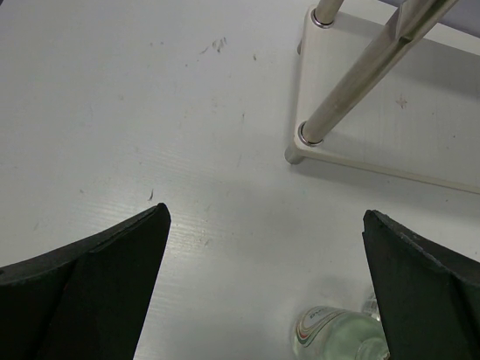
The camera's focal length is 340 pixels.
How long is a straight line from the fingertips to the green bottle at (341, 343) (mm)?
About 170 millimetres.

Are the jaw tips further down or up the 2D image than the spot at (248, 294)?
Up.

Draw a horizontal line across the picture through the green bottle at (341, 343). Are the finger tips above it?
Yes.

